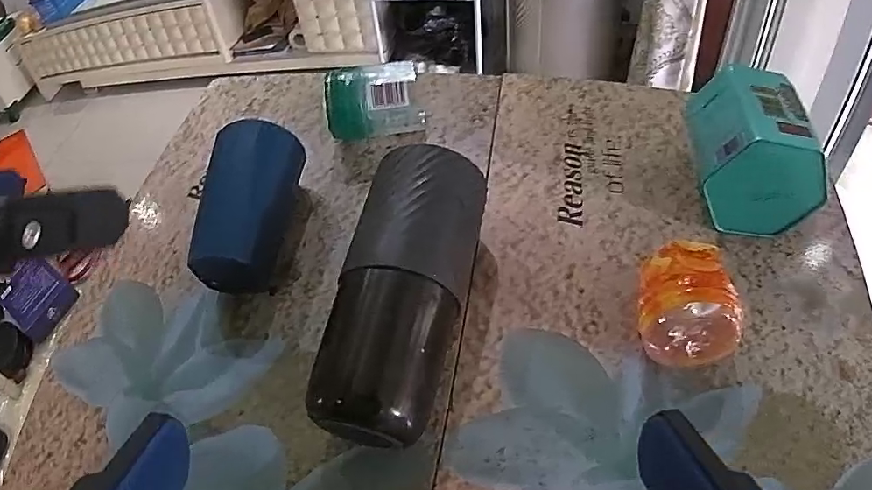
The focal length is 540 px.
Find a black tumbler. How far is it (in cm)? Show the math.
Position in the image: (404, 280)
Endpoints: (339, 277), (461, 312)
Size in the image = sqrt((461 - 339)^2 + (312 - 277)^2) = 127 px
True size: about 7.2 cm
Distance from the camera = focal length * true size / size in the image = 540 * 7.2 / 127 = 30.6 cm
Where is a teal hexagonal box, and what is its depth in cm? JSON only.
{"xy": [760, 162], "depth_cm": 30.4}
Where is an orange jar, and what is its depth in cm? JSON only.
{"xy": [686, 304], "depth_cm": 27.2}
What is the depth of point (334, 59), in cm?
175.9
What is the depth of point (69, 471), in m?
0.310
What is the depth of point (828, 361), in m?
0.294
